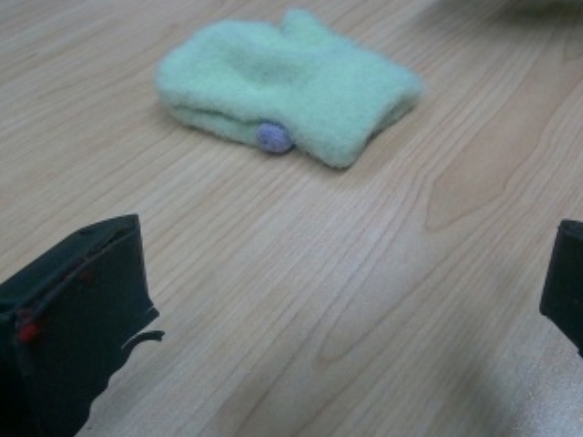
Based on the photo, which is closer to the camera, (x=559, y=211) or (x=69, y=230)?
(x=559, y=211)

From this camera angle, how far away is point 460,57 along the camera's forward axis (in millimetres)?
207

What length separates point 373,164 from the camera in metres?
0.17

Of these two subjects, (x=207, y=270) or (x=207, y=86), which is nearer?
(x=207, y=270)

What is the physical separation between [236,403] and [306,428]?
0.067 feet

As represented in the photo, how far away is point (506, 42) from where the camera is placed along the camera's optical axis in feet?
0.69

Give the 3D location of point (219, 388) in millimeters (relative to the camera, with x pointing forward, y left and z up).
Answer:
(117, 20, -48)

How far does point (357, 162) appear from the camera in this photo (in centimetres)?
16.8

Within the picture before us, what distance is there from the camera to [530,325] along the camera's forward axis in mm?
115

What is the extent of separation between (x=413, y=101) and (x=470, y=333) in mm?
106

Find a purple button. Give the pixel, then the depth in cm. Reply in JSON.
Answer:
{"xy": [272, 135], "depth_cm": 17.1}

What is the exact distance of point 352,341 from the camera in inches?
4.74

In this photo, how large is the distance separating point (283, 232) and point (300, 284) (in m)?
0.02

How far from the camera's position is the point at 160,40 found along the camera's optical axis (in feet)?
0.88

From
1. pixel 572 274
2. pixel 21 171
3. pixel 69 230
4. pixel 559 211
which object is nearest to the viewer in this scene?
pixel 572 274

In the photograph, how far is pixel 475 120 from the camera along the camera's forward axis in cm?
17.5

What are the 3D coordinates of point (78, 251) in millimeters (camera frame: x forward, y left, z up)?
(73, 37, -6)

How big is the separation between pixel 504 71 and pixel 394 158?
82 mm
